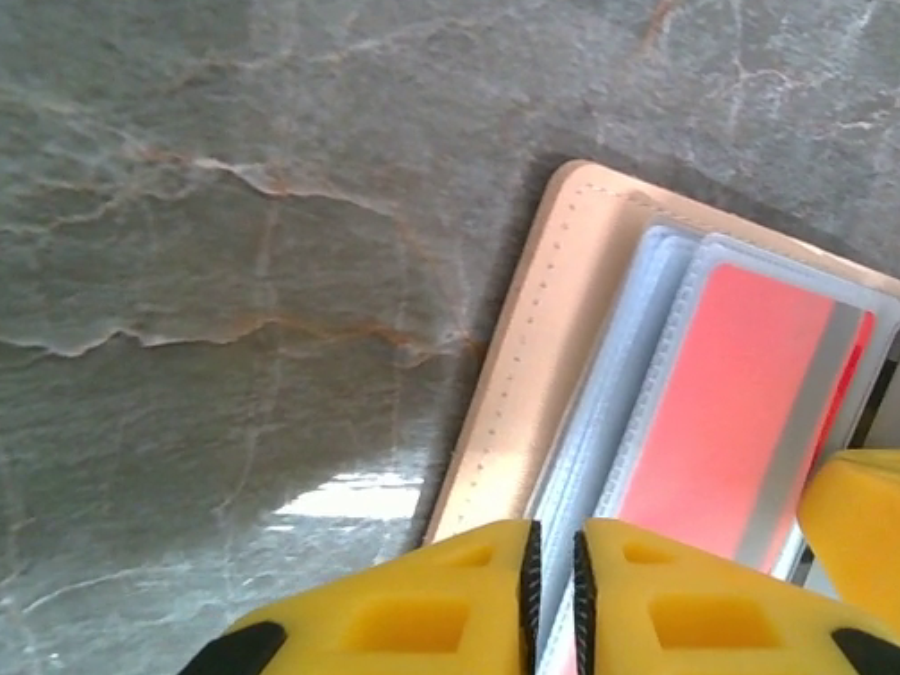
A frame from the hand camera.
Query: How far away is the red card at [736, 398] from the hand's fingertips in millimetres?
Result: approx. 52 mm
